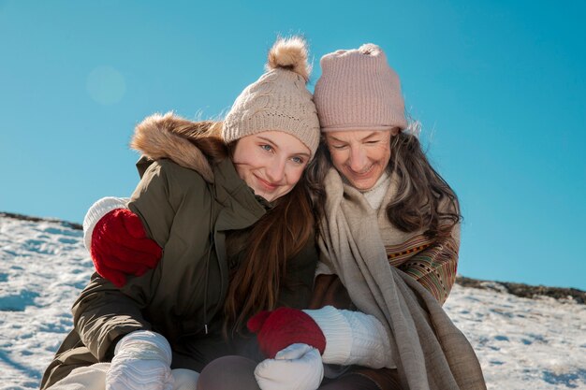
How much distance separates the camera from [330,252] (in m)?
2.92

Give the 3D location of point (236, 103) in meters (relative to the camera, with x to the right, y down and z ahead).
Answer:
(-0.25, -0.41, 2.91)

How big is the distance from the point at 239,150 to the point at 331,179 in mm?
445

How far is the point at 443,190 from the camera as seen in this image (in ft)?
10.5

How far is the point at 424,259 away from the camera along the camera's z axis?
2973 millimetres

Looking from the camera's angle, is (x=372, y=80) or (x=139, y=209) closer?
(x=139, y=209)

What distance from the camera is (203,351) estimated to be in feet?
8.84

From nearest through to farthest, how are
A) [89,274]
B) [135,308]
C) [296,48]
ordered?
[135,308]
[296,48]
[89,274]

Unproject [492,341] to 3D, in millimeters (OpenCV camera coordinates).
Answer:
(1679, 1235, 5492)

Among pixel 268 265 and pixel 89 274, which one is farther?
pixel 89 274

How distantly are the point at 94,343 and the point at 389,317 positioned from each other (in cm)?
111

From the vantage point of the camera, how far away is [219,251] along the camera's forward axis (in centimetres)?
268

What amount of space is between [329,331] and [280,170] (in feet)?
2.52

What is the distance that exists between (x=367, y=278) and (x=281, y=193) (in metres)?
0.52

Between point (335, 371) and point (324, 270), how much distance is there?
67 cm

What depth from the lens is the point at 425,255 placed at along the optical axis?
3.00m

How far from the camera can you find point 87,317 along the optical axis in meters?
2.46

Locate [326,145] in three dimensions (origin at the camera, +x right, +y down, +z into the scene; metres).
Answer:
(0.16, -0.23, 3.08)

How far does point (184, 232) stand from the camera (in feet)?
8.58

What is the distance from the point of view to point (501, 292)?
7.71 metres

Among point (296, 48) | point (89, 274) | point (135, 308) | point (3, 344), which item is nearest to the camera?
point (135, 308)

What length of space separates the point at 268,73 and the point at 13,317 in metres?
2.84
